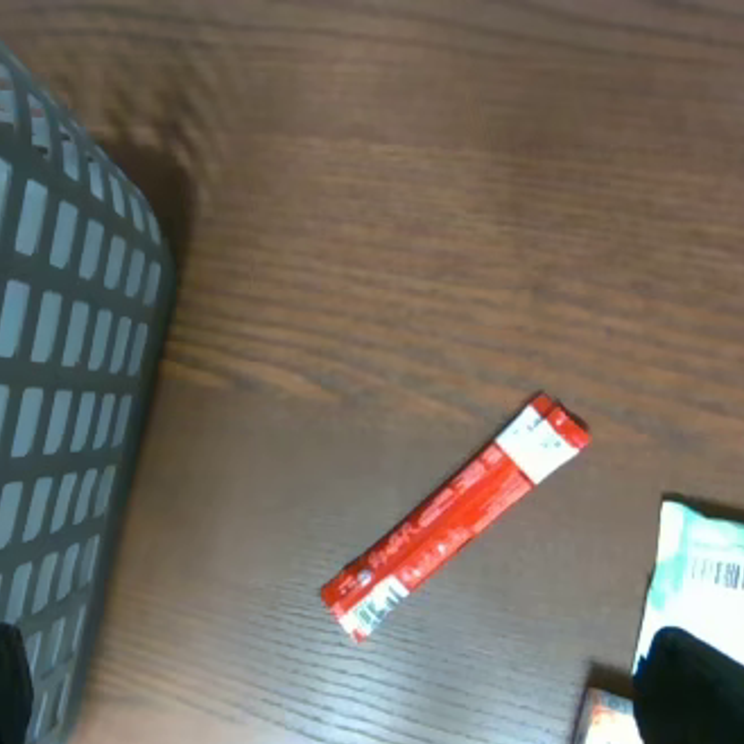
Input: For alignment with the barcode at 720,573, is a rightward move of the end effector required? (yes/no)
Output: yes
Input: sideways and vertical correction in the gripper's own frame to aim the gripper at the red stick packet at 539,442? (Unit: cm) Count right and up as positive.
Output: (+10.6, -10.3)
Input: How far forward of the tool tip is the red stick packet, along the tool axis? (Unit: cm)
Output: 24.8
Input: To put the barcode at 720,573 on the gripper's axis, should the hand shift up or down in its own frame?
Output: down
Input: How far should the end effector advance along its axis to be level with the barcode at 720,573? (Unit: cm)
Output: 19.6
